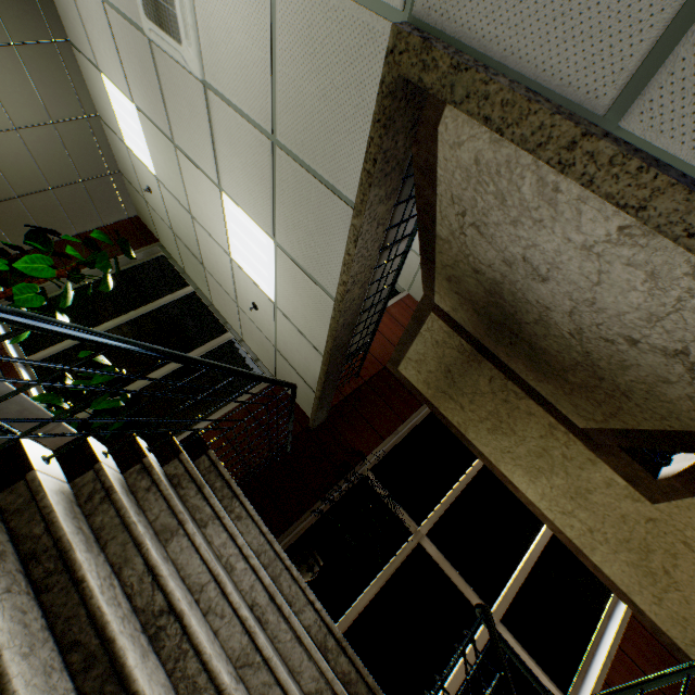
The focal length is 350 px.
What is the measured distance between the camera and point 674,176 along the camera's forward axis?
1.14 m

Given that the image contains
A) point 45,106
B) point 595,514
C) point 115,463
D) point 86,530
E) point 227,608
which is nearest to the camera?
point 86,530

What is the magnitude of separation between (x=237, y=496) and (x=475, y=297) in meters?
2.79

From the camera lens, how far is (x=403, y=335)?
18.5 ft

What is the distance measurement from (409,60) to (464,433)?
530cm

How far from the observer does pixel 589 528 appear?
477 cm

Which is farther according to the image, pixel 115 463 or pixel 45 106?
pixel 45 106

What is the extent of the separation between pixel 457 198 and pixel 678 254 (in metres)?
1.23

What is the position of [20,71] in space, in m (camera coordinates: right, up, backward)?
(-4.67, 3.94, -4.96)

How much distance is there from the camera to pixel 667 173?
115cm

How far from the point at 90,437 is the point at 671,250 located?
310 centimetres

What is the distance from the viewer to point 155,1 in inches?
112

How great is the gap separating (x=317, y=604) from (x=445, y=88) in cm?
315

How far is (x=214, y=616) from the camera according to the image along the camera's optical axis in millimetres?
1910

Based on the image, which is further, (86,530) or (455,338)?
(455,338)

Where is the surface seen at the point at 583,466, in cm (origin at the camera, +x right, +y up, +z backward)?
(293, -147, -430)

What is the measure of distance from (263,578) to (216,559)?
34 centimetres

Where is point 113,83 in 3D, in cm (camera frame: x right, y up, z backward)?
(-314, 354, -466)

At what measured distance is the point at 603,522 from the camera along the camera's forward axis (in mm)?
4531

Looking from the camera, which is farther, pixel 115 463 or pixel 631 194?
pixel 115 463

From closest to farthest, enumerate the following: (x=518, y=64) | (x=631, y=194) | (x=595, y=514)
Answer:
(x=631, y=194)
(x=518, y=64)
(x=595, y=514)

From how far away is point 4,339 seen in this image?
3.95 feet

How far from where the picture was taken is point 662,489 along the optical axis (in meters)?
3.69
